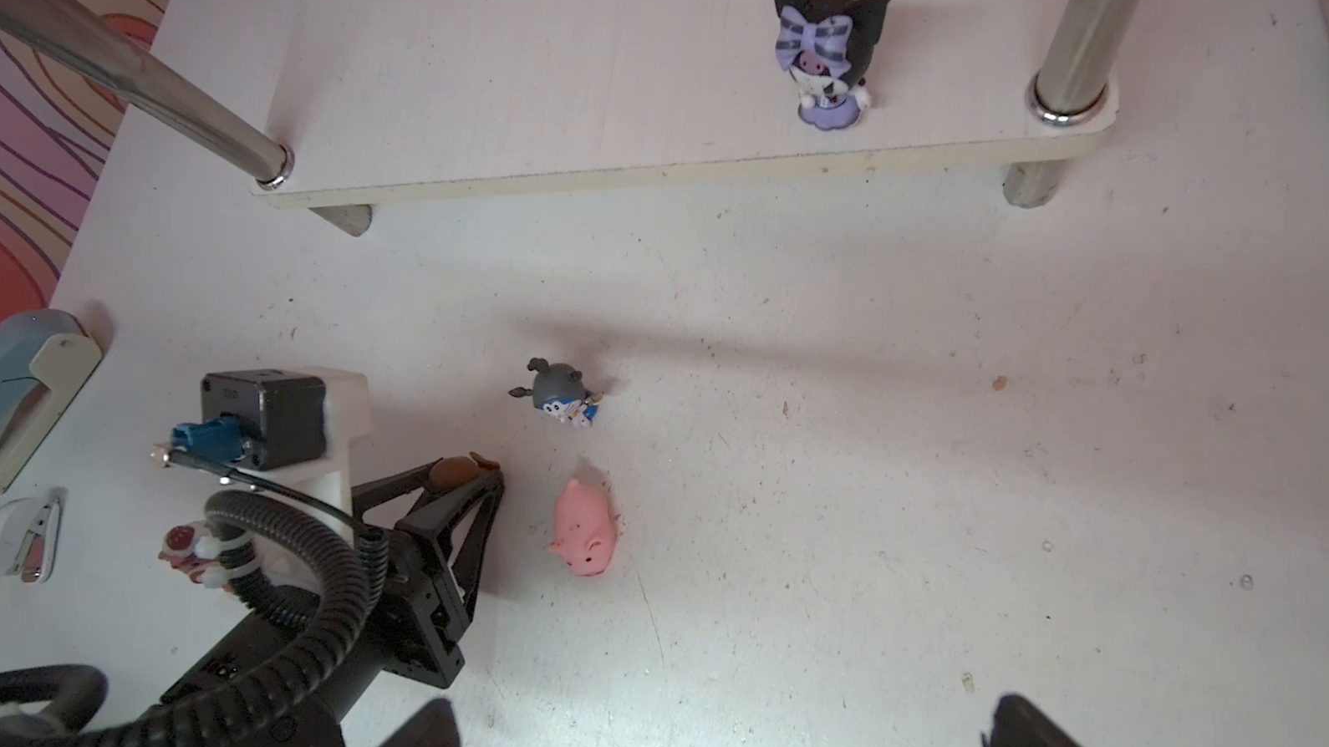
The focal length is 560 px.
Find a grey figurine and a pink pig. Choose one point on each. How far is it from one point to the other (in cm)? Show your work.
Grey figurine: pixel (561, 398), depth: about 31.5 cm
Pink pig: pixel (583, 523), depth: about 30.9 cm
Offset in the image plane: about 6.6 cm
Depth offset = 31.5 - 30.9 = 0.6 cm
Straight-line distance = sqrt(offset in the image plane^2 + depth offset^2) = sqrt(6.6^2 + 0.6^2) = 6.6 cm
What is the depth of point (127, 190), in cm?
52.2
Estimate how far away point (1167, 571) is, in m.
0.26
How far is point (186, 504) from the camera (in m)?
0.42
